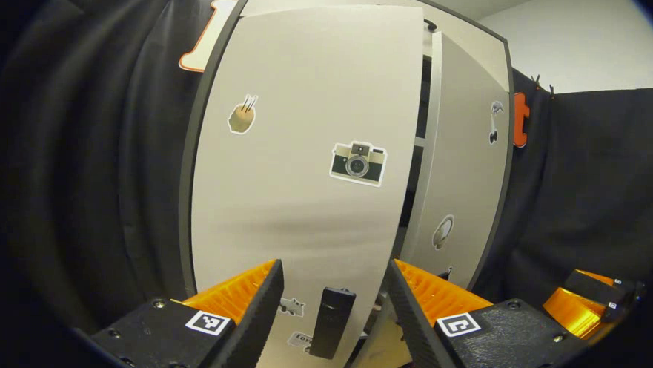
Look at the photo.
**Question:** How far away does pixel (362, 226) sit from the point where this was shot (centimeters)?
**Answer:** 21.6

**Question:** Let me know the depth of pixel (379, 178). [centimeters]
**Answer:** 20.8

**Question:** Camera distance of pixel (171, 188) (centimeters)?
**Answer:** 54.8

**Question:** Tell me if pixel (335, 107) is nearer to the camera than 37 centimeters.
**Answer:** Yep

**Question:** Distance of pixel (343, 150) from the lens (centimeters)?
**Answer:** 21.5

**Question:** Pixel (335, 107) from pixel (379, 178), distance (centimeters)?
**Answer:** 8.6

